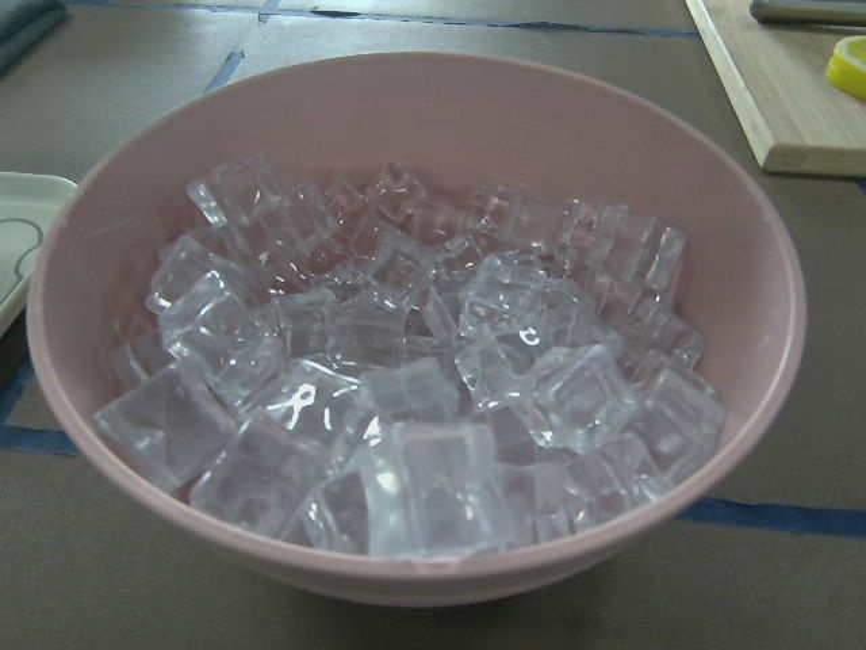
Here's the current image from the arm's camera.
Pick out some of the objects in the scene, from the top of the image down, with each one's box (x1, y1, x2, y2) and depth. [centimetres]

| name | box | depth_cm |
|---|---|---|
| wooden cutting board | [686, 0, 866, 176] | 36.6 |
| yellow lemon slice | [825, 35, 866, 99] | 38.4 |
| pink bowl | [27, 53, 805, 605] | 24.6 |
| clear ice cube | [187, 150, 287, 226] | 21.7 |
| clear ice cube | [364, 162, 426, 223] | 25.0 |
| white tray | [0, 172, 76, 336] | 33.0 |
| clear ice cube | [367, 233, 436, 313] | 23.6 |
| clear ice cube | [158, 271, 265, 378] | 17.2 |
| clear ice cube | [110, 330, 173, 389] | 17.5 |
| clear ice cube | [522, 344, 636, 454] | 16.5 |
| clear ice cube | [360, 358, 460, 422] | 16.8 |
| clear ice cube | [95, 363, 238, 493] | 15.1 |
| clear ice cube | [628, 367, 727, 485] | 15.2 |
| clear ice cube | [189, 416, 327, 538] | 13.5 |
| clear ice cube | [356, 422, 514, 558] | 13.1 |
| clear ice cube | [295, 471, 368, 554] | 13.3 |

